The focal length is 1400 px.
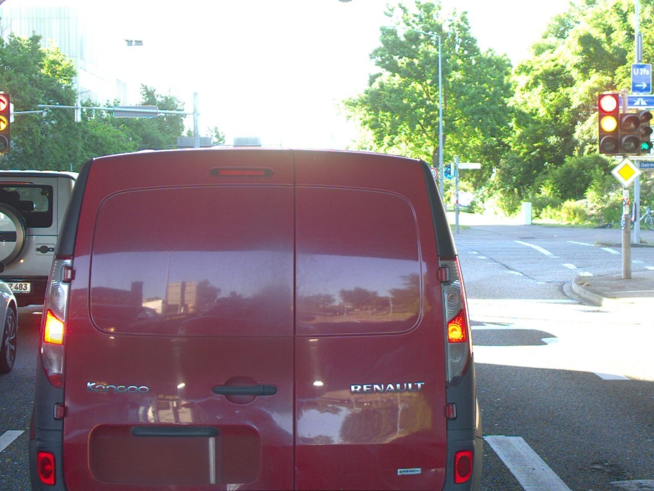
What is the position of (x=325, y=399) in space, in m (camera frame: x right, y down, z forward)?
(0.00, 0.55, 5.08)

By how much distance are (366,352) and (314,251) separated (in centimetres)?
41

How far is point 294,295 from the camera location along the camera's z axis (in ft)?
16.7

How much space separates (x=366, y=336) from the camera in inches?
201

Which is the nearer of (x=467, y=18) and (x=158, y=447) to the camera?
(x=158, y=447)

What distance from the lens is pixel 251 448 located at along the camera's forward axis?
16.6ft

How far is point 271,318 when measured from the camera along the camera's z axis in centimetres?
506

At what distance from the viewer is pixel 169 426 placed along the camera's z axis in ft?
16.7

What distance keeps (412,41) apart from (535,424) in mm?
63698

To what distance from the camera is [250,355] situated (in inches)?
200

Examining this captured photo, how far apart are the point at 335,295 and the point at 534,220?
67577mm

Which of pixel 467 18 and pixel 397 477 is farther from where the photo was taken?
pixel 467 18

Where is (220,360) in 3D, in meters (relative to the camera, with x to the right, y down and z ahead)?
(-0.39, 0.41, 5.07)

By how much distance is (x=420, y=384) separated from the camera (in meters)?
5.14

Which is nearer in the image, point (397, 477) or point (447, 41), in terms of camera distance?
point (397, 477)

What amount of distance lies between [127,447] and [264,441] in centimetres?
51

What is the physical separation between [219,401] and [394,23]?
233 feet

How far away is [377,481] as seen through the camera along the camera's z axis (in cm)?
509

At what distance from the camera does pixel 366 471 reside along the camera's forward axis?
16.6ft

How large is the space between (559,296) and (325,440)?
19473mm

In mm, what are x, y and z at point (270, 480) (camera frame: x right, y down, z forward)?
(-203, 843, 5072)
